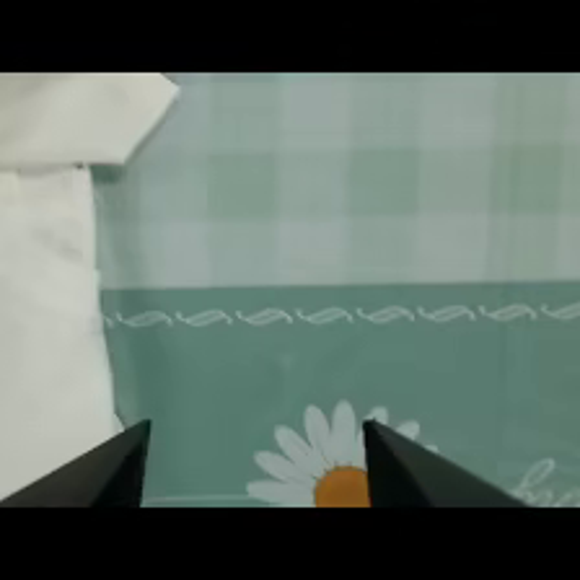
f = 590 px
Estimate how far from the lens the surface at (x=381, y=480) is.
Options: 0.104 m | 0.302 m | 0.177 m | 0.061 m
0.177 m
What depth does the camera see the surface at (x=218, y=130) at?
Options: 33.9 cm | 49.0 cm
33.9 cm
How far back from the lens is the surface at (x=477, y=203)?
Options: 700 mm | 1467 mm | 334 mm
334 mm
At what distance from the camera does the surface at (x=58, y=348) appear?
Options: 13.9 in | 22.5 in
13.9 in
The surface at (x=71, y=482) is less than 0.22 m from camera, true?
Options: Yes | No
Yes
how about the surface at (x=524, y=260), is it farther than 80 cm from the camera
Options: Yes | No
No
